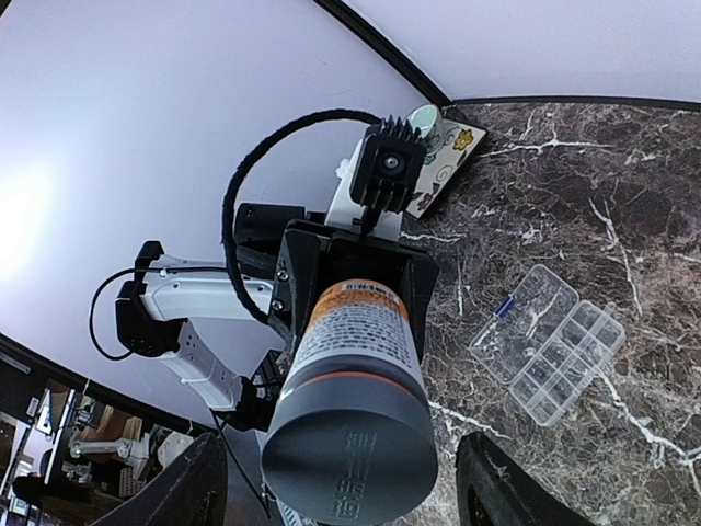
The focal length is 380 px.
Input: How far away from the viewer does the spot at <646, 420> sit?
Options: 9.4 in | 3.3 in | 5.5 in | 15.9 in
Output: 9.4 in
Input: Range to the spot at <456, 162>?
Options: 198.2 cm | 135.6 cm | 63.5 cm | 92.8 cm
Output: 63.5 cm
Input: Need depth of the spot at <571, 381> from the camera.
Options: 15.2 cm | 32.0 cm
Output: 32.0 cm
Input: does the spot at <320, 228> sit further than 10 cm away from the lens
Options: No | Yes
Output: Yes
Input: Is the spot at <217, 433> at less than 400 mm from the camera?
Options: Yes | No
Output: No
